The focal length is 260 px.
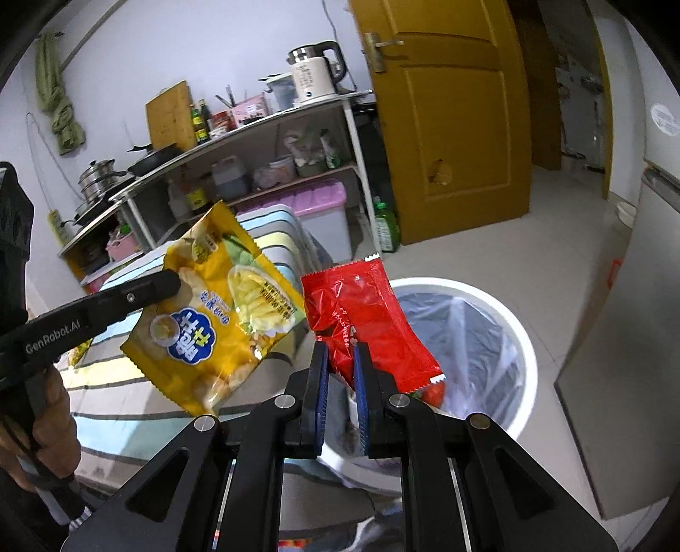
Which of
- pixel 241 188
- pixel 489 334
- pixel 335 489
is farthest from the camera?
pixel 241 188

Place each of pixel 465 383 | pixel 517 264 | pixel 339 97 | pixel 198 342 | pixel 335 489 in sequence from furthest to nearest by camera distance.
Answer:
pixel 517 264, pixel 339 97, pixel 465 383, pixel 335 489, pixel 198 342

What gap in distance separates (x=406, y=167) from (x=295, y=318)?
1.024m

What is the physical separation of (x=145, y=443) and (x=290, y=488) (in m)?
0.154

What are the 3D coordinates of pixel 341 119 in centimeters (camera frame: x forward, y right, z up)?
(113.8, 2.0, 84.8)

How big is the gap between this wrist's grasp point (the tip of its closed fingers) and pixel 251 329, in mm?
81

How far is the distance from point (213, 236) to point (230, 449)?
0.142 meters

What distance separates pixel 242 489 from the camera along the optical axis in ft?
0.139

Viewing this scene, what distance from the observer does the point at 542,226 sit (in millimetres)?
1120

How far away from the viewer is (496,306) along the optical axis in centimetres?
25.2

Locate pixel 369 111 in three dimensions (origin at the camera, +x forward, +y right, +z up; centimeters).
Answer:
(111.9, 16.4, 89.0)

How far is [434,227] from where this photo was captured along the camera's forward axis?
1.195 metres

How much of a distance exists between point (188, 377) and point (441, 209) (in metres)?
1.231

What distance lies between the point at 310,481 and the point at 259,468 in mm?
146

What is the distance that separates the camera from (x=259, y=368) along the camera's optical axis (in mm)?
217

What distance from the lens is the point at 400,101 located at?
82.8 cm

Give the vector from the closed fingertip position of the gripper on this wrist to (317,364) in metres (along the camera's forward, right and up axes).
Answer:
(-0.029, -0.009, 0.005)

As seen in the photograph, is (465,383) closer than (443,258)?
Yes

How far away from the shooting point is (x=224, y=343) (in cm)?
16.9

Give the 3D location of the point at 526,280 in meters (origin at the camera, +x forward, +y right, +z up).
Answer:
(0.886, 0.787, 0.023)

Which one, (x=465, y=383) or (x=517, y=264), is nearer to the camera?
(x=465, y=383)

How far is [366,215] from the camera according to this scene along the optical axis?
1.426 meters

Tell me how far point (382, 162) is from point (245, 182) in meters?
0.676

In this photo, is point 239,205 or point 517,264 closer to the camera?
point 517,264

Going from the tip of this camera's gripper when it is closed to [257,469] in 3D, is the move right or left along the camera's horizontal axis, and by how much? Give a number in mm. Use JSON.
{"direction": "left", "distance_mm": 20}

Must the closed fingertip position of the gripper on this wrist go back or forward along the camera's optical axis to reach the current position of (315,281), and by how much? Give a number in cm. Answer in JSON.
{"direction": "forward", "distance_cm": 2.6}

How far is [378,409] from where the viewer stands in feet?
0.249
